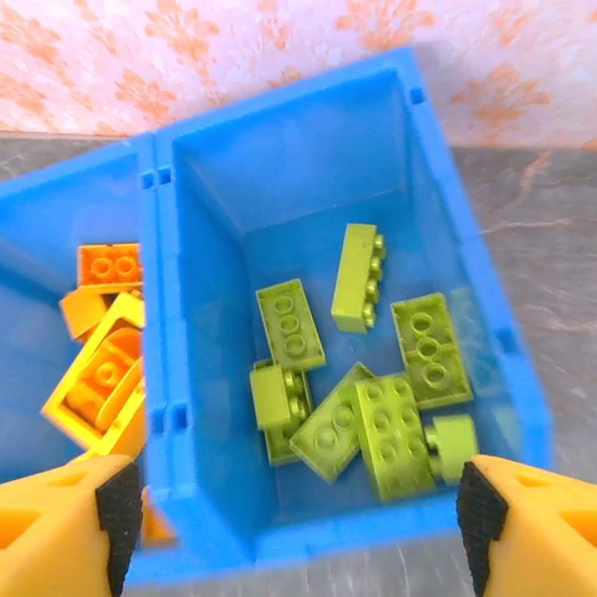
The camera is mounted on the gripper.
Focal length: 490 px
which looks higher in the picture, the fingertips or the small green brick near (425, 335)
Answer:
the small green brick near (425, 335)
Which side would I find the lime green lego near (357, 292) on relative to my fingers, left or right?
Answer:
right
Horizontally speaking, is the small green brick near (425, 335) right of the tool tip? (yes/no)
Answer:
yes
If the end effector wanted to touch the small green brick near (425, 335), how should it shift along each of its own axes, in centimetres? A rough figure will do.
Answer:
right: 8, down: 8, forward: 18
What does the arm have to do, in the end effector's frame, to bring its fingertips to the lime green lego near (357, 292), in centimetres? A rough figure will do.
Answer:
right: 4, down: 6, forward: 20
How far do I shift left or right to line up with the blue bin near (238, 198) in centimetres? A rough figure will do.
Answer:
left: 4
